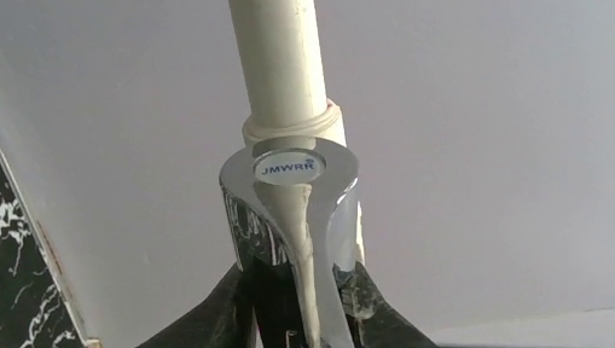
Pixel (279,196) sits five inches from the camera.
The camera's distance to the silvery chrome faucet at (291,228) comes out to four inches.
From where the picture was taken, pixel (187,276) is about twenty-nine inches away.
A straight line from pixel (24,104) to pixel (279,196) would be twenty-four inches long.
